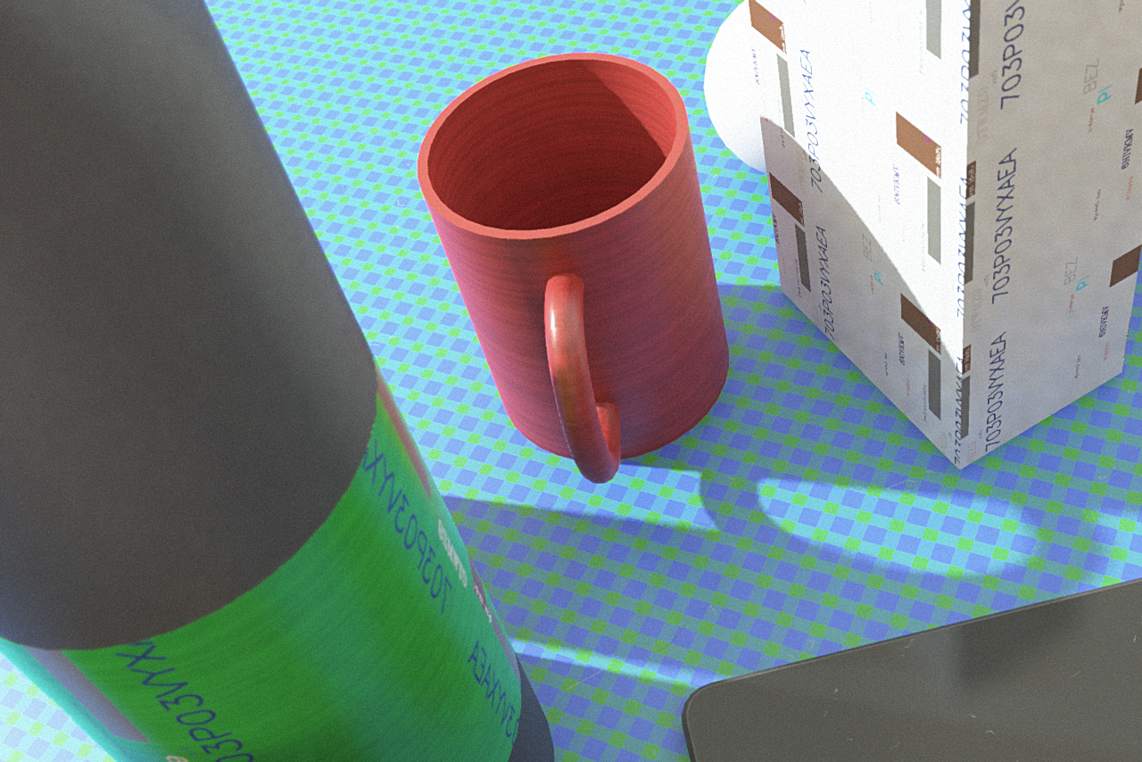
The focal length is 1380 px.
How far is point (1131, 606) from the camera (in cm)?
35.3
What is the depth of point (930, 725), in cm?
34.4
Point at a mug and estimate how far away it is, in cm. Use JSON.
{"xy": [600, 266], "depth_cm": 36.4}
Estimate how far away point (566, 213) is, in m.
0.445
